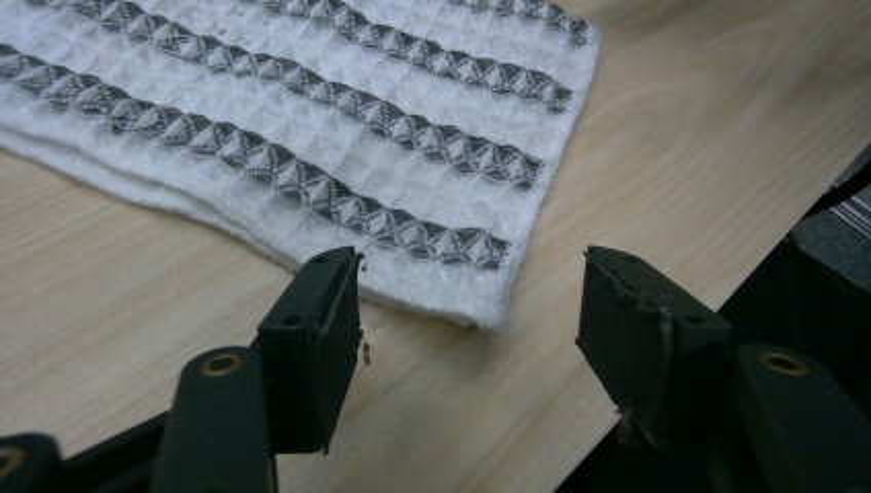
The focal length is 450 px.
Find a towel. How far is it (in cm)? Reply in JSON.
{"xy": [311, 114], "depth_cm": 14.2}
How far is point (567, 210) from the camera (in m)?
0.144
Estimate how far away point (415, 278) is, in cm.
11.9
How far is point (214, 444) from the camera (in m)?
0.050
